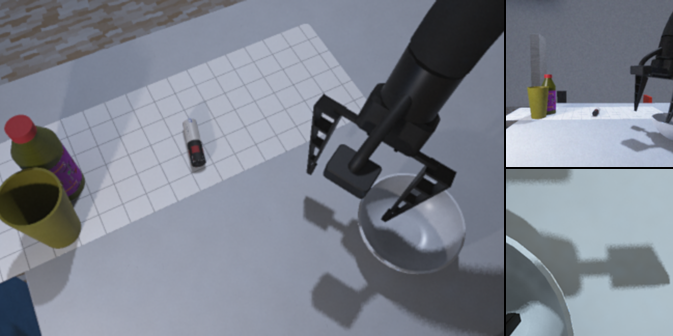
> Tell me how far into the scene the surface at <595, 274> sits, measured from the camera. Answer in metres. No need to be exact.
0.15
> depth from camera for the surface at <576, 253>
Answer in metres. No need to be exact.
0.16
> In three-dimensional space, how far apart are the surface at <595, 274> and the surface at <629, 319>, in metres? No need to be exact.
0.04
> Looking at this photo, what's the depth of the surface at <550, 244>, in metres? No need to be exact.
0.16
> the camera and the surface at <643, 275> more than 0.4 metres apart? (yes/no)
No.
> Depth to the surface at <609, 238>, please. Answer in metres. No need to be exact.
0.15
